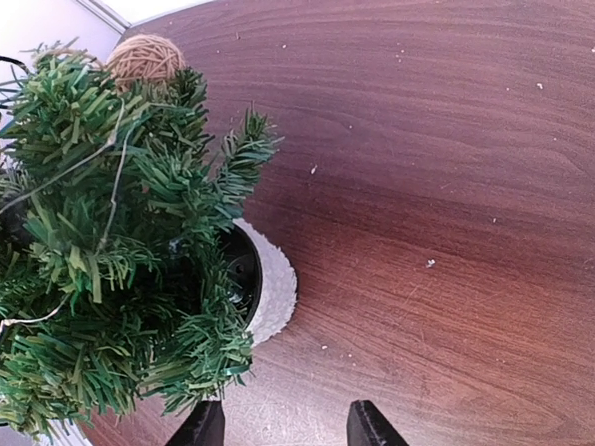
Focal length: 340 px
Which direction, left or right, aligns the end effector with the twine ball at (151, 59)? left
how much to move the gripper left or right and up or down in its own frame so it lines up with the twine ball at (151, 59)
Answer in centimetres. left: 7.3 centimetres, up: 11.3 centimetres
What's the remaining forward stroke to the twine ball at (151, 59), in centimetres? 12.5 centimetres
